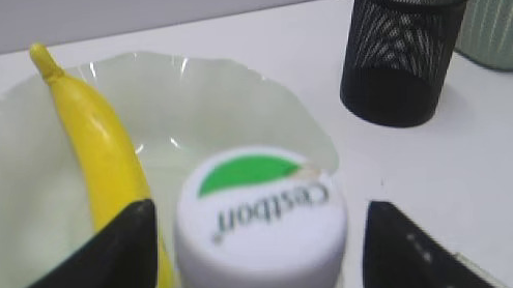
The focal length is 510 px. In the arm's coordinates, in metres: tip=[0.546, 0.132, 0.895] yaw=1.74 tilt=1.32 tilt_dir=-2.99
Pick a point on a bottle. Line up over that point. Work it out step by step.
Bottle: at (260, 227)
Where the gripper would land: (259, 251)
Offset right in the picture ~ -0.003 m
Offset up in the picture ~ -0.019 m (as if seen from straight overhead; perspective puts the point's pixel above the landing spot)
Picture right, in the arm's axes = (cos(yaw), sin(yaw)) = (cos(1.74), sin(1.74)) = (-0.168, 0.986)
Picture up, in the arm's axes = (-sin(yaw), cos(yaw)) = (-0.986, -0.168)
Move = offset right * picture right + offset up * picture up = -0.003 * (-0.168, 0.986) + (-0.019) * (-0.986, -0.168) = (0.019, 0.000) m
New position = tip + move = (0.546, 0.132) + (0.019, 0.000) = (0.565, 0.132) m
Length of the move = sqrt(0.019**2 + 0.000**2) = 0.019 m
Lined up before the move (within 0.02 m)? 0.019 < 0.02, so yes
